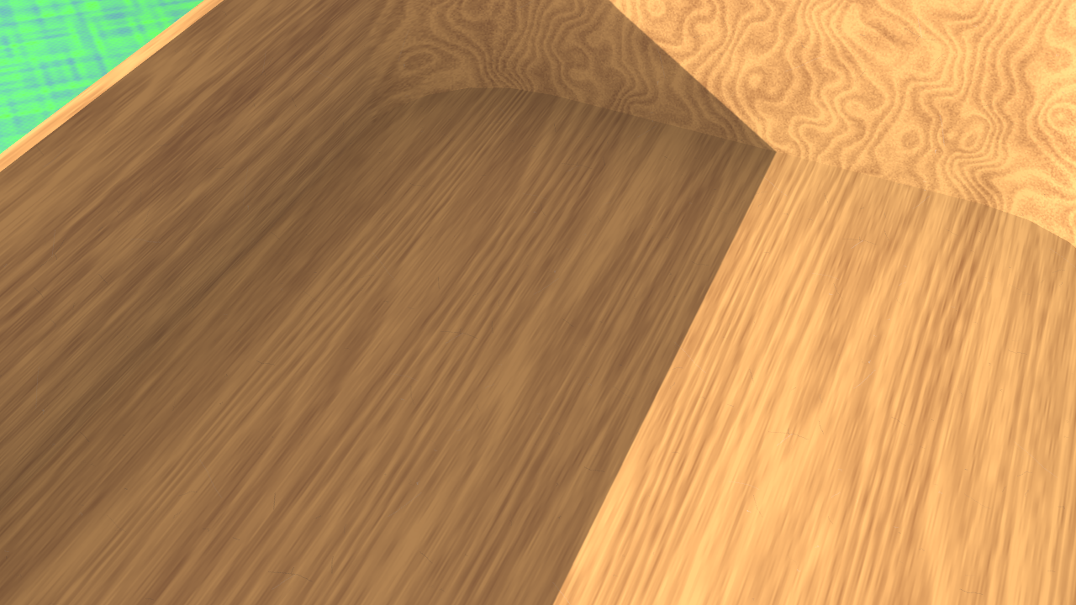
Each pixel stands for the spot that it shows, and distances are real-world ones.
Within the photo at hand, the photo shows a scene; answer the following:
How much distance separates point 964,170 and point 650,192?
2.90 inches

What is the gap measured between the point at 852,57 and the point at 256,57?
0.443 ft

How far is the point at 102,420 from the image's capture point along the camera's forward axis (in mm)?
256

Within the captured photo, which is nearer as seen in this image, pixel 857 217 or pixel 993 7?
pixel 993 7

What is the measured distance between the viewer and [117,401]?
260 millimetres

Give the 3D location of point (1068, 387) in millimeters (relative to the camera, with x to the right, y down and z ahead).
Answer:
(106, 17, 279)

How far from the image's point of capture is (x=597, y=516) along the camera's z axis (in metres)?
0.24

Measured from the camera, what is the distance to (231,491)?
244mm

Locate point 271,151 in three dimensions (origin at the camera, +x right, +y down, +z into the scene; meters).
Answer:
(-0.056, -0.032, 0.295)

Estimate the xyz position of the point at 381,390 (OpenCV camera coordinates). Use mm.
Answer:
(-30, 17, 267)

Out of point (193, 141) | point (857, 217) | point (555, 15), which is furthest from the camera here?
point (555, 15)

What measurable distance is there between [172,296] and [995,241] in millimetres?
182

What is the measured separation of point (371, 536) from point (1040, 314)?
15.2 centimetres

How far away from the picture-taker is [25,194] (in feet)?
0.72

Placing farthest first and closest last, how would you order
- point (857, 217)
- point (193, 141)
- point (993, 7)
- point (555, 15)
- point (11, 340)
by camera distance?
1. point (555, 15)
2. point (857, 217)
3. point (993, 7)
4. point (193, 141)
5. point (11, 340)

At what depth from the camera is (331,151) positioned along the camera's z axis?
0.32m

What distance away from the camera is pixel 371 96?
335 millimetres

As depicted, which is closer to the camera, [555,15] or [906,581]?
[906,581]

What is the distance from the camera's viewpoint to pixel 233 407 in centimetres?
26.1

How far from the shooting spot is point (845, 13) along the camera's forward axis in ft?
1.03

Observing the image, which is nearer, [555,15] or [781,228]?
[781,228]

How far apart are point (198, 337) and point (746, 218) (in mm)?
125

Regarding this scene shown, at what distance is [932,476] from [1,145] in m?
0.22
